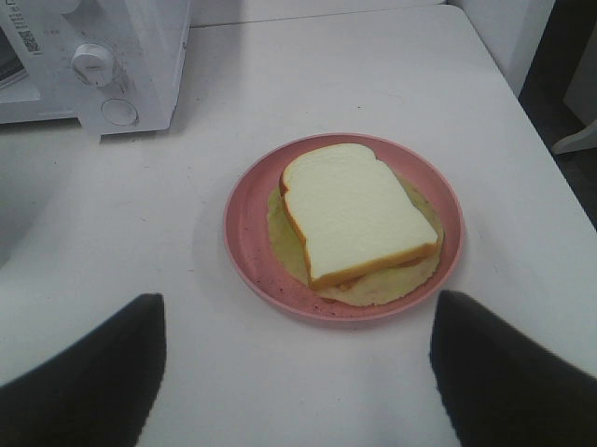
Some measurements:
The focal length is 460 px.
Is the sandwich located at (354, 209) inside 41 centimetres of the manipulator's finger tips? (Y/N)

Y

How far should I advance the hand so its fingertips are level with the round pink plate located at (244, 252)?

27 centimetres

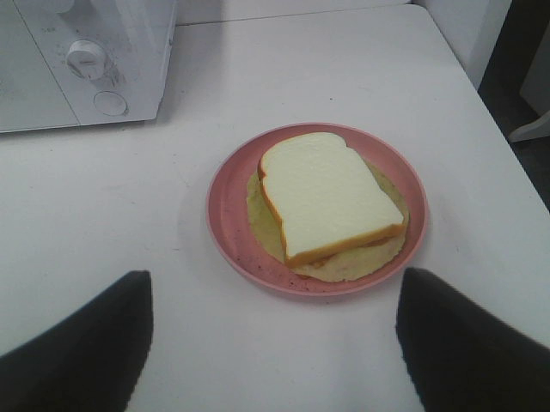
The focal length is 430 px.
Is the sandwich located at (328, 196) inside 20 centimetres of the manipulator's finger tips? (Y/N)

N

How far should I advance the hand so its fingertips are level with the round pink plate located at (230, 215)?

29 centimetres

